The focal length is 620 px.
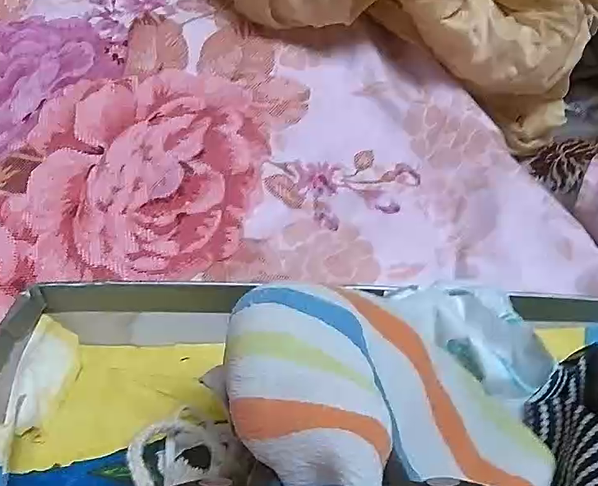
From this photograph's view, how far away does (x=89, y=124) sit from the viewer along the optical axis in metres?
0.351

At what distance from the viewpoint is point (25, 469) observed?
210mm

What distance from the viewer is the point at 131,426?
0.237 m

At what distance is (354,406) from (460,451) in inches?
2.09

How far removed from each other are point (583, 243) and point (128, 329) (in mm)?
268

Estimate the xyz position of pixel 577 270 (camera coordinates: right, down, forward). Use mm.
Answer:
(164, 13, 336)

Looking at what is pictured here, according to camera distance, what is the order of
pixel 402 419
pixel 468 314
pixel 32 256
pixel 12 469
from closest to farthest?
pixel 402 419
pixel 12 469
pixel 468 314
pixel 32 256

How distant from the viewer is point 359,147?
0.403 m

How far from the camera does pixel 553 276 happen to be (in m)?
0.335

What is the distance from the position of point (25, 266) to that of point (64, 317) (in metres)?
0.049

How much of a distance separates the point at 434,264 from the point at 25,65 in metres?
0.283

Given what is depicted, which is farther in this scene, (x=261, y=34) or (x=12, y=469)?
(x=261, y=34)

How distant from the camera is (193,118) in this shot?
14.71 inches

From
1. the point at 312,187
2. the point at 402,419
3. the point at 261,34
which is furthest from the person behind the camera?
the point at 261,34

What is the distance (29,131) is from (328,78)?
20.4 cm

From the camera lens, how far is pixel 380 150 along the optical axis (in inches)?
16.01

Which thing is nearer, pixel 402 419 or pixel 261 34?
pixel 402 419

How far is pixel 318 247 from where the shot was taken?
342mm

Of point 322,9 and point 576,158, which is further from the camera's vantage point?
point 576,158

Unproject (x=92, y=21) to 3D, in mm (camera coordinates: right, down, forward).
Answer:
(-140, -153, 384)

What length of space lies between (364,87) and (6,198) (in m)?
0.249

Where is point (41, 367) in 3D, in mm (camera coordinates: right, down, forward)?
(-110, 51, 243)

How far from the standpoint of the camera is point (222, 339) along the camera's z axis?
27.9 centimetres
